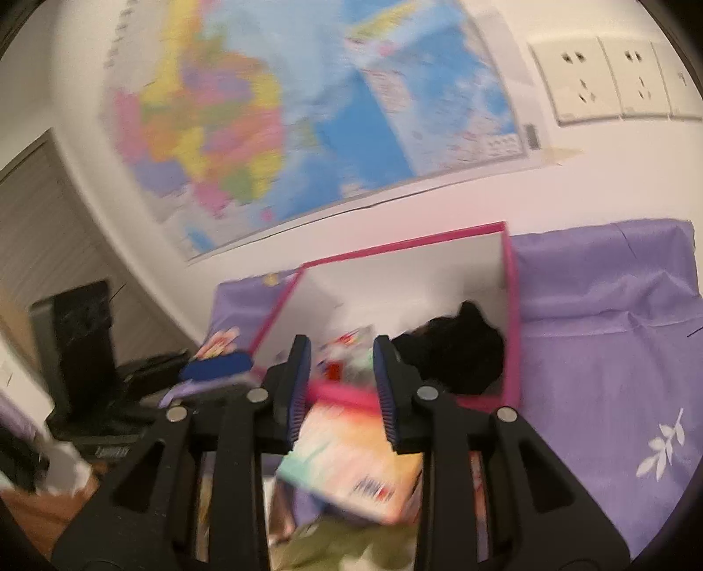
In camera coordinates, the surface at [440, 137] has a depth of 0.245 m.
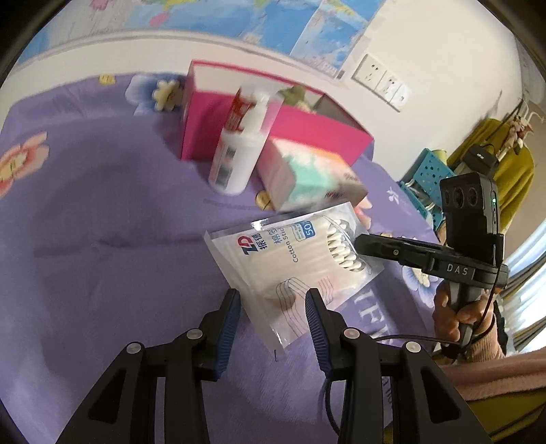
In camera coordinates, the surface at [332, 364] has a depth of 0.063 m.
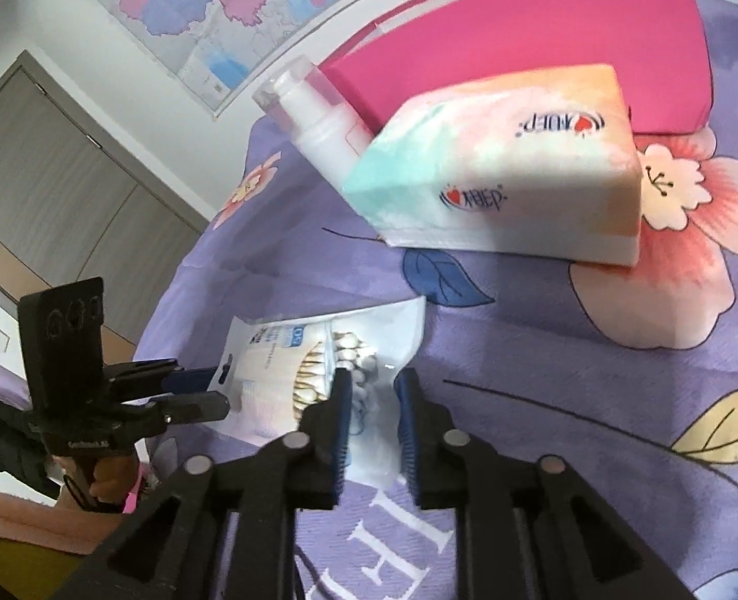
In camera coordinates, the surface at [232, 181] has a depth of 0.994 m.
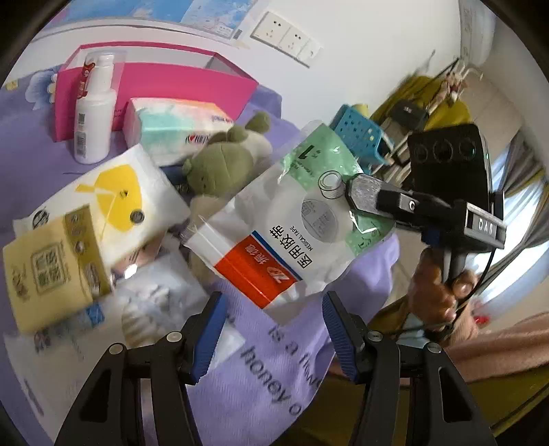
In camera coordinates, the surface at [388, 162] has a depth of 0.812 m.
